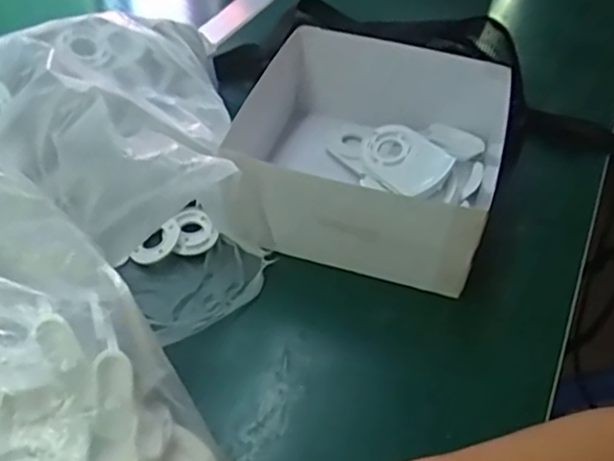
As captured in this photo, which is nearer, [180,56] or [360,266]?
[360,266]

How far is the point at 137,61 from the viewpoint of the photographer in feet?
1.807

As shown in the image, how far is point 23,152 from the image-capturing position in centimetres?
46.6

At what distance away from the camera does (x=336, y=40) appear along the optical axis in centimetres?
60.9

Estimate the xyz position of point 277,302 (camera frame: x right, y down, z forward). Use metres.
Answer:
(-0.022, 0.055, 0.486)

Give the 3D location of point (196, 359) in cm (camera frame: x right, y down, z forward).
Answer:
(-7.6, 8.9, 44.2)

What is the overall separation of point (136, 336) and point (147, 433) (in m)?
0.058

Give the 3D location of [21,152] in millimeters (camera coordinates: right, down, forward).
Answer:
(-208, -57, 467)

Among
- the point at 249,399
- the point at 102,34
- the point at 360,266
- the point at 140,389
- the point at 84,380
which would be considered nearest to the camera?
the point at 84,380

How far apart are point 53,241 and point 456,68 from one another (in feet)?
1.287

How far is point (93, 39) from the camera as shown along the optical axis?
553 mm

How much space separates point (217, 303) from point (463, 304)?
0.191m

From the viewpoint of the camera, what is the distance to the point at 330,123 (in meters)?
0.650

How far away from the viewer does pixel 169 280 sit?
0.496m

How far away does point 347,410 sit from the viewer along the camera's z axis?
0.432 m

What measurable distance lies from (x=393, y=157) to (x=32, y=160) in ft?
0.955

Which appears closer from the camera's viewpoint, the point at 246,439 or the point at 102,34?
the point at 246,439

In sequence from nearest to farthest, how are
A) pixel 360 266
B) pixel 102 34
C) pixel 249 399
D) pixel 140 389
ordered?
pixel 140 389
pixel 249 399
pixel 360 266
pixel 102 34

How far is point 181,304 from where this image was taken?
0.481 m

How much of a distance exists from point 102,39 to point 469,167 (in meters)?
0.346

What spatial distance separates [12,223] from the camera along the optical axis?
1.422 feet

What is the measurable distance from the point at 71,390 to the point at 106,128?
182 mm

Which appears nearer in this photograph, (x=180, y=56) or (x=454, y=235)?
(x=454, y=235)
